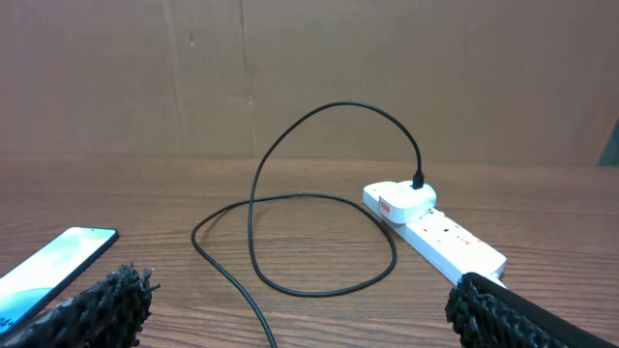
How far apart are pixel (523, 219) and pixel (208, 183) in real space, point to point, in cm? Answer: 49.2
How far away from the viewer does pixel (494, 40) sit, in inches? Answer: 20.4
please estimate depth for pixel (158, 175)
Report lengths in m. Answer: 0.584
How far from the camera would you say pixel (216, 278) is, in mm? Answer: 346
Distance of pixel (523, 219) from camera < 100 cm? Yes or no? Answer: Yes.
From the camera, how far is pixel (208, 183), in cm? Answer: 55.1
